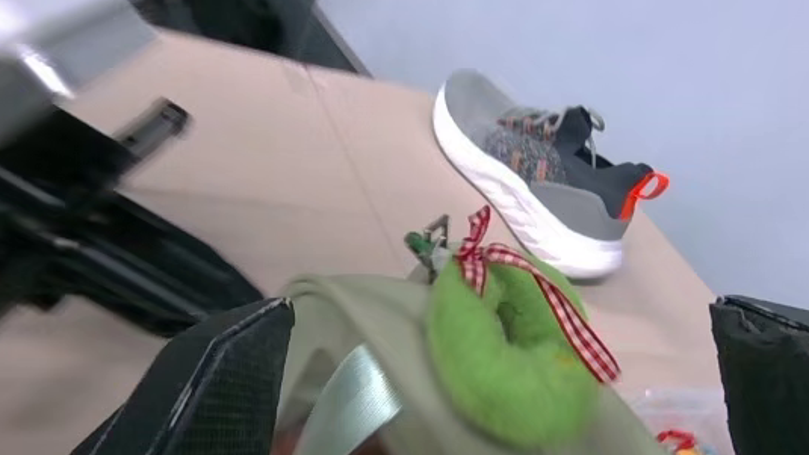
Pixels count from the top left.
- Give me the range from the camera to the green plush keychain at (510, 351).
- Somewhere near 17.4 cm.
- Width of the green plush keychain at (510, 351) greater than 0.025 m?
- yes
